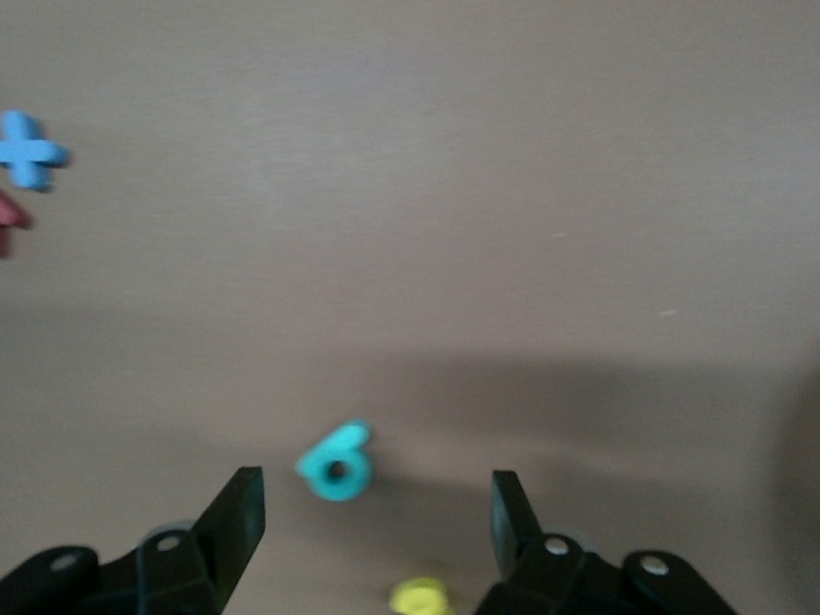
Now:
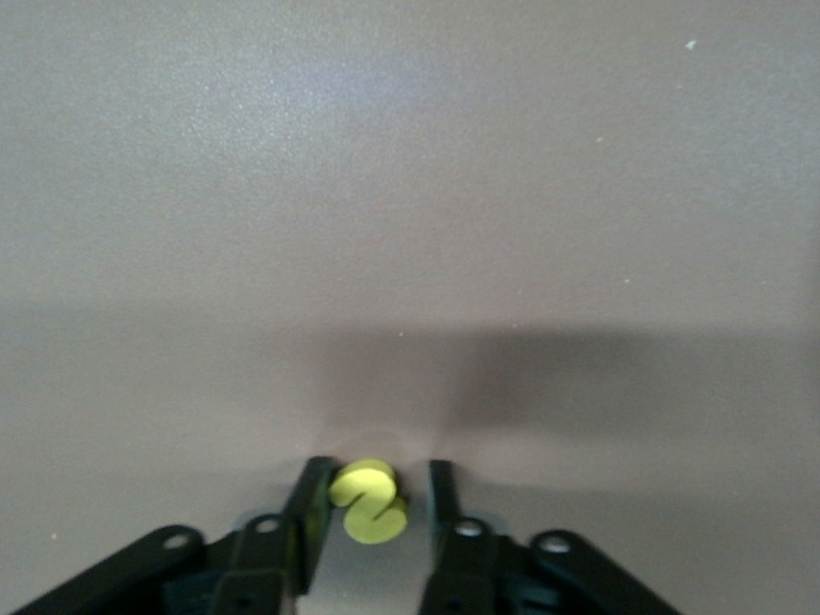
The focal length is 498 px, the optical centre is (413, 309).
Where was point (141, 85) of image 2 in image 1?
[285, 310]
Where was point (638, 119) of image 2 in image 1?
[631, 357]
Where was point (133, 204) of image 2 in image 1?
[272, 389]
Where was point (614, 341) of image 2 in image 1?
[608, 506]
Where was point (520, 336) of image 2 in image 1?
[541, 498]
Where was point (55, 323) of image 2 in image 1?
[208, 466]
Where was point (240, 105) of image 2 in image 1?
[353, 329]
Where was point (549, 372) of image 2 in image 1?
[560, 524]
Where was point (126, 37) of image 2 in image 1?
[277, 279]
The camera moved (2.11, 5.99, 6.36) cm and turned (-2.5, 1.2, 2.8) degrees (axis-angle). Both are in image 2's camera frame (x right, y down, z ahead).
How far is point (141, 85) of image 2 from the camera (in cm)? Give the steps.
Same point in image 1: (285, 310)
Lens distortion: small
Without the rotation = (285, 310) rotated by (2.5, -1.2, -2.8) degrees = (273, 295)
Shift in y = 295 − 85 = 210 px
Pixels from centre = 295 − 309 = -14 px
Depth = (focal length × move down − pixels from centre × move ahead) / shift = (498 × 5.99 − (-14) × 6.36) / 210 = (2983.02 − (-89.04)) / 210 = 3072.06 / 210 = 14.6 cm
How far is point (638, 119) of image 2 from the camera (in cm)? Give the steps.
Same point in image 1: (631, 357)
Lens distortion: small
Without the rotation = (631, 357) rotated by (2.5, -1.2, -2.8) degrees = (620, 325)
Shift in y = 325 − 119 = 206 px
Pixels from centre = 325 − 309 = 16 px
Depth = (focal length × move down − pixels from centre × move ahead) / shift = (498 × 5.99 − 16 × 6.36) / 206 = (2983.02 − 101.76) / 206 = 2881.26 / 206 = 14.0 cm
